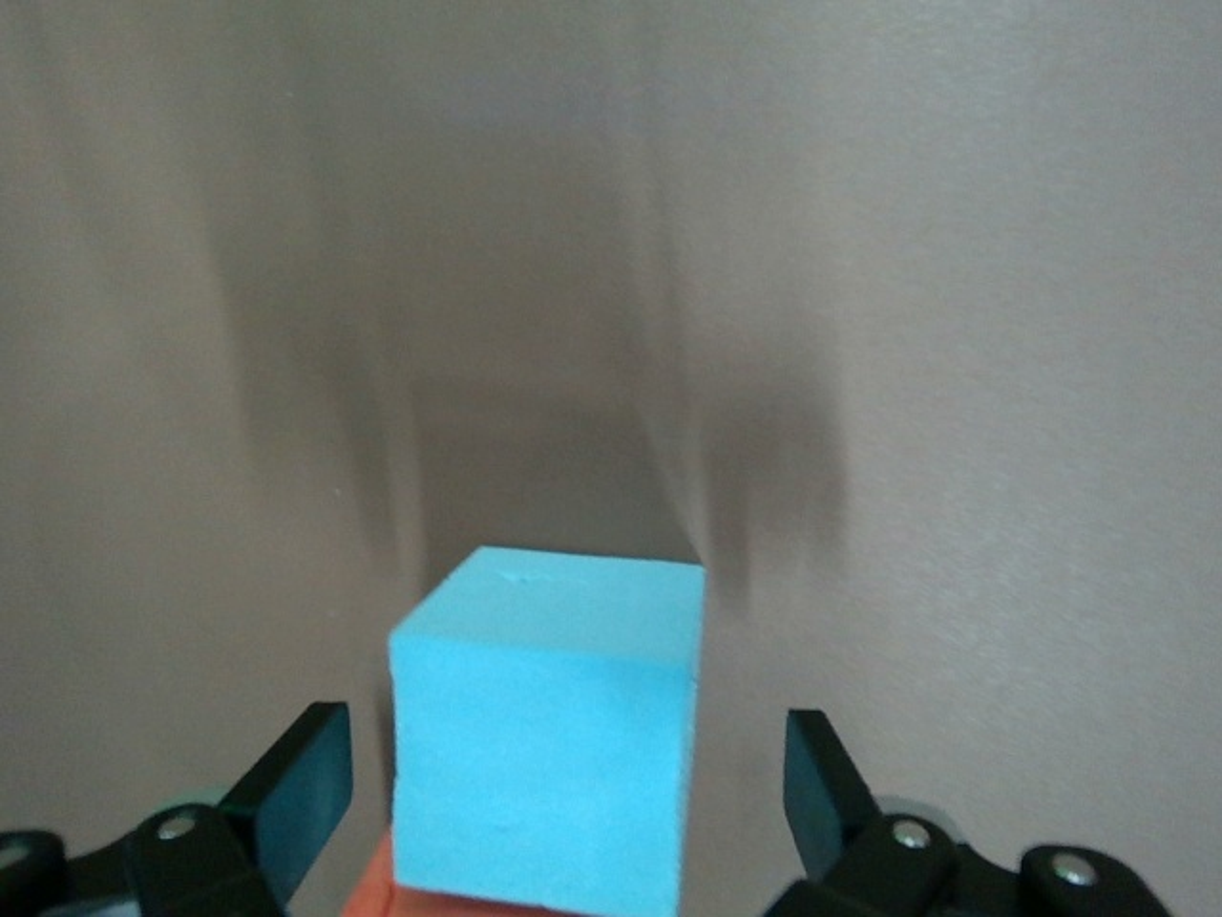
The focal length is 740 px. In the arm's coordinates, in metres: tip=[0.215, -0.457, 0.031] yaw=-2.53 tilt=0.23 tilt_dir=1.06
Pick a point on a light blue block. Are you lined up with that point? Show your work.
Light blue block: pixel (545, 755)
Spot straight below the gripper: (570, 746)
Gap right in the picture ≈ 0.001 m
Gap up in the picture ≈ 0.012 m
Picture right, in the arm's axes = (cos(yaw), sin(yaw)) = (cos(-2.53), sin(-2.53)) = (-0.819, -0.574)
Picture up, in the arm's axes = (-sin(yaw), cos(yaw)) = (0.574, -0.819)
Move = gap right × picture right + gap up × picture up = 0.001 × (-0.819, -0.574) + 0.012 × (0.574, -0.819) = (0.006, -0.010) m
New position = tip + move = (0.215, -0.457) + (0.006, -0.010) = (0.221, -0.467) m
Length of the move = √(0.006² + (-0.010)²) = 0.012 m
Lined up (within 0.02 m)? 0.012 < 0.02, so yes
